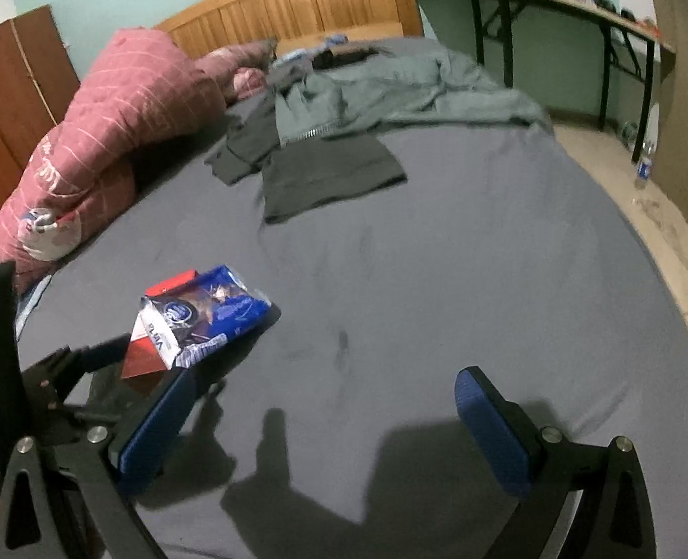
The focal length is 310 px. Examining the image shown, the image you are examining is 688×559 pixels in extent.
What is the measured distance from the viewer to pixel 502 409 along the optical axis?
3.08 inches

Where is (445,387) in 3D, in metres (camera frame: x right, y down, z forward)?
(0.051, 0.053, 0.141)

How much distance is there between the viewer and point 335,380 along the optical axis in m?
0.157

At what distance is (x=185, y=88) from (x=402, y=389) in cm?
52.5

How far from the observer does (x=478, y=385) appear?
0.092m

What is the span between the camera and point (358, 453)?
0.129 metres

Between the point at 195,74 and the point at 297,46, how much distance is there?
0.995 metres

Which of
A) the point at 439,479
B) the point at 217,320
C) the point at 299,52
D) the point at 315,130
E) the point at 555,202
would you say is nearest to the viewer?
the point at 439,479

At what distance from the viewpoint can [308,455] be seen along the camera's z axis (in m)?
0.132

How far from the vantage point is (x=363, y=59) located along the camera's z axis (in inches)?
30.18

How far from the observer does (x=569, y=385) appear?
0.120 meters

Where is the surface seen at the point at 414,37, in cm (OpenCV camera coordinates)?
(32.1, -103.0, 98.2)

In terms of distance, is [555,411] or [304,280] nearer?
[555,411]

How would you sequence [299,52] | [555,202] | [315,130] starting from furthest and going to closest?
1. [299,52]
2. [315,130]
3. [555,202]

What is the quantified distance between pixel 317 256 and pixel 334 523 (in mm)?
174

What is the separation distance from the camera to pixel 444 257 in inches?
7.72

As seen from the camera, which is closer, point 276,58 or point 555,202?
point 555,202

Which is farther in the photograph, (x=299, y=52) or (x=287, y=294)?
(x=299, y=52)

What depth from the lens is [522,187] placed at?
0.748 ft

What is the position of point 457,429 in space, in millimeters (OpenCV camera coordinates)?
(54, 70, 126)

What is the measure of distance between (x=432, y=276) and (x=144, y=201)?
0.447 meters

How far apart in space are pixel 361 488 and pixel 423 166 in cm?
26.5

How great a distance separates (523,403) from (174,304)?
203 millimetres
